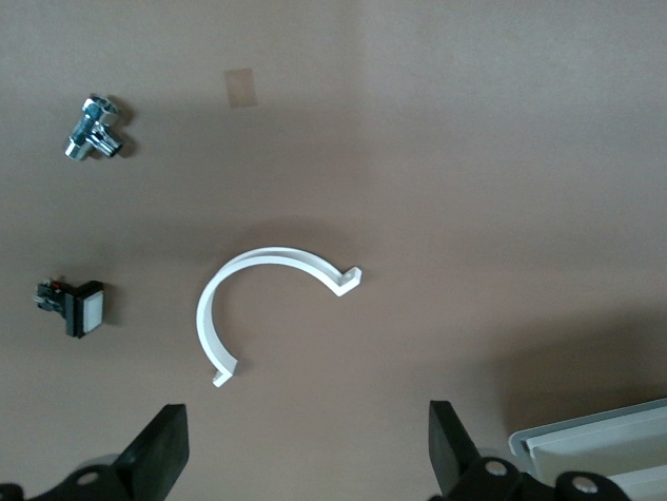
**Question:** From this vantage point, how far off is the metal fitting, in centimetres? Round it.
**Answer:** approximately 34 cm

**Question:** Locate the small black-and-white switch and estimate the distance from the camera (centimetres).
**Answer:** (73, 310), 39 cm

